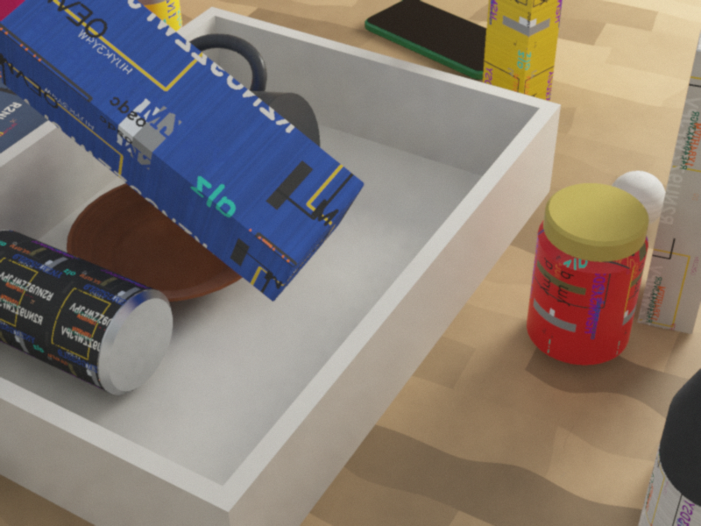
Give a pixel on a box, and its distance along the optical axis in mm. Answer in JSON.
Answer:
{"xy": [179, 132], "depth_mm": 603}

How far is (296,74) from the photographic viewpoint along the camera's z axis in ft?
2.832

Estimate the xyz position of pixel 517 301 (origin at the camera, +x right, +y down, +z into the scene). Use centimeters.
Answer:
(11.0, 2.5, 72.3)

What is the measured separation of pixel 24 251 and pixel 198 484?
22.0 cm

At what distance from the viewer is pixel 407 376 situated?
0.665 meters

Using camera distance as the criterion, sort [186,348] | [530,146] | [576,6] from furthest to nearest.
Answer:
[576,6]
[530,146]
[186,348]

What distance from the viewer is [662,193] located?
0.758 meters

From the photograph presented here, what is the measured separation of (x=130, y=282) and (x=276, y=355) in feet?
0.336

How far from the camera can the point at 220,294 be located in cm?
72.6

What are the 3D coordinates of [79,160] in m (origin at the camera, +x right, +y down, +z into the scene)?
(-0.194, -0.073, 0.785)

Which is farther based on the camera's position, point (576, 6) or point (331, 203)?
point (576, 6)

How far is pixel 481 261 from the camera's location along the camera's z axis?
28.44 inches

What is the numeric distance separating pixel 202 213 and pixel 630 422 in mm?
276

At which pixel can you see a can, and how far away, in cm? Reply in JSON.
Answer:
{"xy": [81, 315], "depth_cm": 62.4}

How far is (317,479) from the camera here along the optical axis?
59.0cm

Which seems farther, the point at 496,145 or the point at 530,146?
the point at 496,145

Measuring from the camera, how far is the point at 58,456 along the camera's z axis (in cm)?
56.5

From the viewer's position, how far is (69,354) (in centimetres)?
62.8

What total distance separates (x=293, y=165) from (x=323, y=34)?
0.416 m
